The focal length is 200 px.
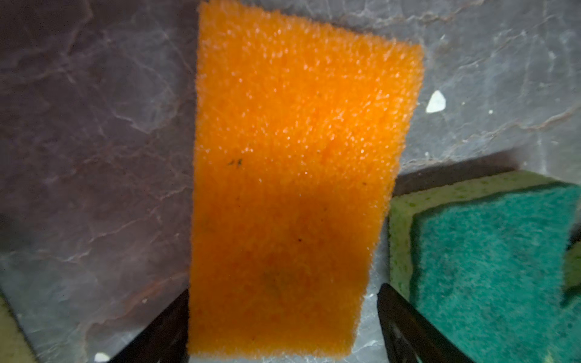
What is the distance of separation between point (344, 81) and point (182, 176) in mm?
70

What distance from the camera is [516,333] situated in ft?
0.324

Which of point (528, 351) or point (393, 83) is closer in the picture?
point (393, 83)

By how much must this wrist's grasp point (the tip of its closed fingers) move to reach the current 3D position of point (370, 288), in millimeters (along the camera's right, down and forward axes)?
(44, 3, 15)

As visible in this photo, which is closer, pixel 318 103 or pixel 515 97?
pixel 318 103

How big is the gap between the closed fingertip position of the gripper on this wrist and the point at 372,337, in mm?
64

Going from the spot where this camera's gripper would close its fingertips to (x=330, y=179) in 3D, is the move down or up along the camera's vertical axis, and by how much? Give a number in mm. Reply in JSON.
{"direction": "up", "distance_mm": 51}

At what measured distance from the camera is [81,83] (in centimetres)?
7.2

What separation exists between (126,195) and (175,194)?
19 mm

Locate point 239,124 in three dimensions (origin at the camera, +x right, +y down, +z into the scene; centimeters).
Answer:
(-1.5, -1.6, 6.4)

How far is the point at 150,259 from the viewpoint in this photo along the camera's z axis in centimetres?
9.1

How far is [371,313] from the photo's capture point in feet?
0.370

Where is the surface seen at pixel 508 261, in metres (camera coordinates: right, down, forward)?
(0.095, 0.033, 0.088)

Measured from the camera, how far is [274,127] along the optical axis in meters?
0.066

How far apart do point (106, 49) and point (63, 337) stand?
0.397 ft

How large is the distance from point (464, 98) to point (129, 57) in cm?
13.4

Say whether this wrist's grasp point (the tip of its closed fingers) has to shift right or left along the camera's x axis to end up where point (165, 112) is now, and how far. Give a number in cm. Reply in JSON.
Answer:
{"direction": "left", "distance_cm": 4.5}

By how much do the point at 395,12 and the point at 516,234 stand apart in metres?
0.098

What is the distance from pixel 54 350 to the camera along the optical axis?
0.316 ft

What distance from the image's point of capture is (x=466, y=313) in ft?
0.304

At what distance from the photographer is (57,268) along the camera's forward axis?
3.42 inches

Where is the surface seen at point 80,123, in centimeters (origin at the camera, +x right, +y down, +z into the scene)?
(-7.6, -2.0, 7.5)

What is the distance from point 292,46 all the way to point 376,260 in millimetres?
98

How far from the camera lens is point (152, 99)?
0.076m
